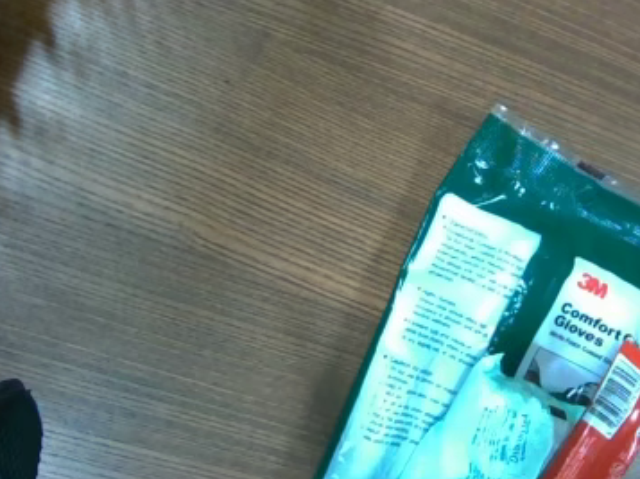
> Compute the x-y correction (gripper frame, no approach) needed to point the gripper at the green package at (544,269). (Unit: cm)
8.2 cm right, 7.4 cm down.
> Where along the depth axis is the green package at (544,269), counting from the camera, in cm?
27.2 cm.
